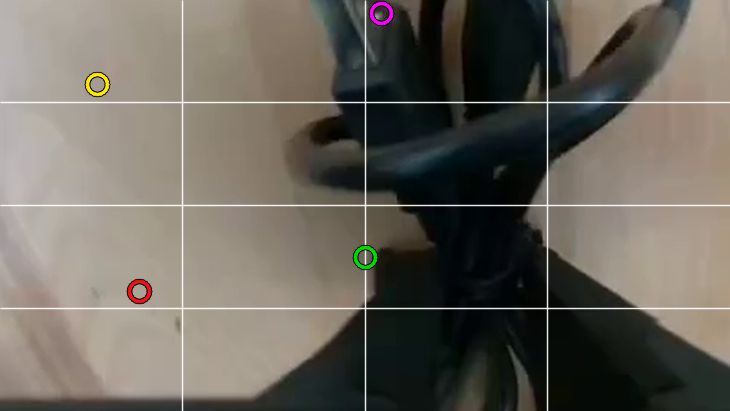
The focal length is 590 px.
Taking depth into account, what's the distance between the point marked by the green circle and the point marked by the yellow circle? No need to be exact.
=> 4 cm
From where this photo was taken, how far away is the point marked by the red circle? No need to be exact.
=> 9 cm.
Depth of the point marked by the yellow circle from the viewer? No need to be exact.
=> About 8 cm.
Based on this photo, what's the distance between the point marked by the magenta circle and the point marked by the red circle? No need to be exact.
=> I'd say 5 cm.
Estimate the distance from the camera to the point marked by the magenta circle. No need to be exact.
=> That's 7 cm.
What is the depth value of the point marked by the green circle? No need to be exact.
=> Depth: 9 cm.
